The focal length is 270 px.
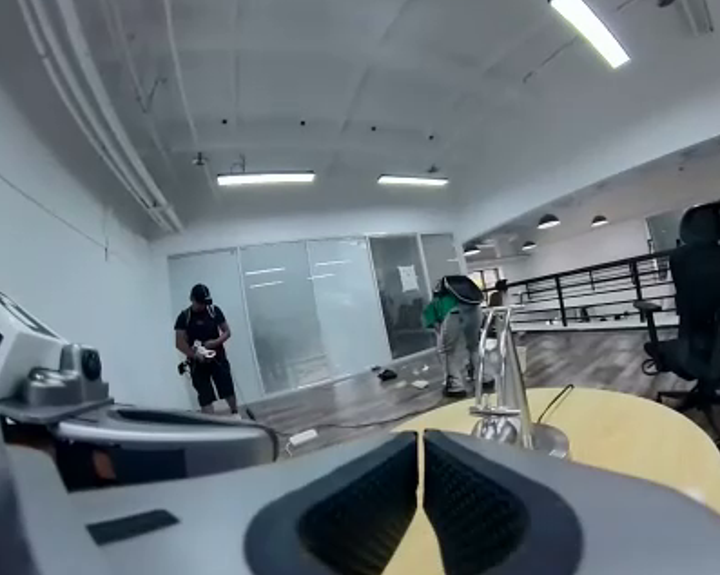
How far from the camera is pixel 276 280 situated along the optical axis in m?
4.438

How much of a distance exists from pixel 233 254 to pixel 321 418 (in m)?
2.901

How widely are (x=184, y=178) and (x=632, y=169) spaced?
6339mm

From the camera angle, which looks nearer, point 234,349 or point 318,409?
point 318,409

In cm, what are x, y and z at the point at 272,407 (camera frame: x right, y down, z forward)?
(-122.0, 159.5, 355.6)

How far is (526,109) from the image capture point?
333.1cm

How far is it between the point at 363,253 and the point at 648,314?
4.287 meters

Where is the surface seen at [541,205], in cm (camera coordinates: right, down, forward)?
(286.3, -136.9, 370.3)

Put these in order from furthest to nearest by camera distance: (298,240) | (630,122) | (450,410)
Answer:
(298,240) > (630,122) > (450,410)

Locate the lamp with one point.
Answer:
(499, 383)

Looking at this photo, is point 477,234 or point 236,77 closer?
point 236,77

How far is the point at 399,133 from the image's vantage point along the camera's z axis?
413.2 cm

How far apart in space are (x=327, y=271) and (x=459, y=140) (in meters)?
3.237

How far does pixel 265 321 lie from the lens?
4285 mm

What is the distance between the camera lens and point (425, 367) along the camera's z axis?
12.852ft

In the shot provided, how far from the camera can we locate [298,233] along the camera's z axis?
4.627 metres

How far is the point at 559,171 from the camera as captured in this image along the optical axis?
326.0 centimetres

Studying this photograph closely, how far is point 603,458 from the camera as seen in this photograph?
255 mm
